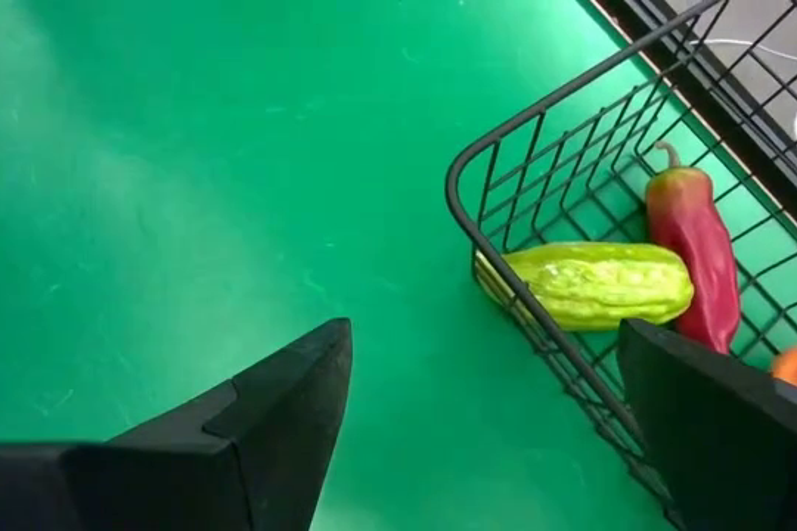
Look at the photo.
### Estimate how far the green gourd at column 602, row 283 sits to the left or right of the gripper tips. (in centimeters) Digits only. Use signs: + is right.
+6.8

### does the gripper need to shift left to line up with the red chili at column 691, row 242
(Y/N)
N

### The red chili at column 691, row 242 — how far ahead of the fingertips along the approach axis, in centimeters? Digits only.
17.6

